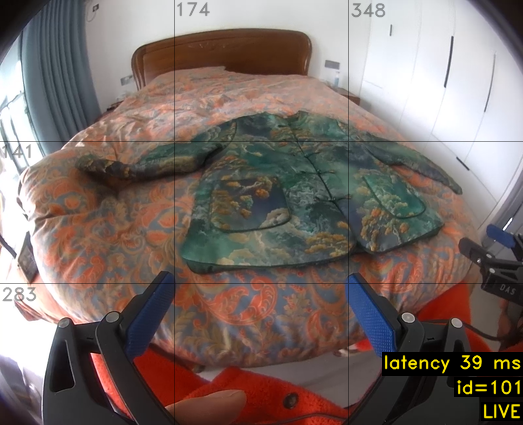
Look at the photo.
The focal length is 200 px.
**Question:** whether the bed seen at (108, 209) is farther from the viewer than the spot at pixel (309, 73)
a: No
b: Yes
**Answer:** a

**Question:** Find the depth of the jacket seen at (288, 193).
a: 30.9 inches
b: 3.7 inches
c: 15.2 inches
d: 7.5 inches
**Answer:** c

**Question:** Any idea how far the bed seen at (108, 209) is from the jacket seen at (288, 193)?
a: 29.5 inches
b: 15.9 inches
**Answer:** b

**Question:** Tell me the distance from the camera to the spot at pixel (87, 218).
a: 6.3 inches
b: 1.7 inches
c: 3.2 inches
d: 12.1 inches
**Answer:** d

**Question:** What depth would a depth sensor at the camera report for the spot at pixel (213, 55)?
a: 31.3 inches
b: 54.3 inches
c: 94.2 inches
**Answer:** b

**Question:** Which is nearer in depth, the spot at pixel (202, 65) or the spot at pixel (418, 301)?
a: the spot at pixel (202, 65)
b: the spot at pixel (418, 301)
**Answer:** b

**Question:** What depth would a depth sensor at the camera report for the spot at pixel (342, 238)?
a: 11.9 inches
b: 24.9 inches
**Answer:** a

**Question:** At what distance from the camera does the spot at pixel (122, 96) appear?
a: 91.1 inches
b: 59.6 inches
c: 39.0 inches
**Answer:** b

